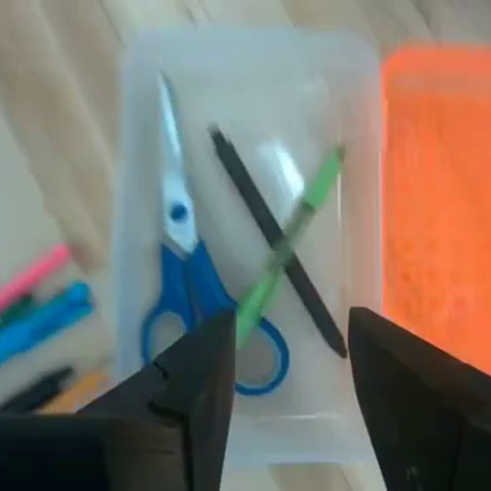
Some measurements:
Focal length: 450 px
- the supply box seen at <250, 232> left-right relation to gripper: Left
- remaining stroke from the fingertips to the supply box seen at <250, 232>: 143mm
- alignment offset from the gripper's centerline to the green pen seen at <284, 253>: Right: 8mm and down: 35mm
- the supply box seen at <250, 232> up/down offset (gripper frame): Down: 24mm
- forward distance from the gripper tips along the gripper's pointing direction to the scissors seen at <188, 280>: 123mm
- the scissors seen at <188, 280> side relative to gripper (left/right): Left
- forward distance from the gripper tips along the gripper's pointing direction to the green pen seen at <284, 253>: 138mm
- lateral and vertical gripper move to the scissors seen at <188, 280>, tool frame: Left: 44mm and down: 45mm
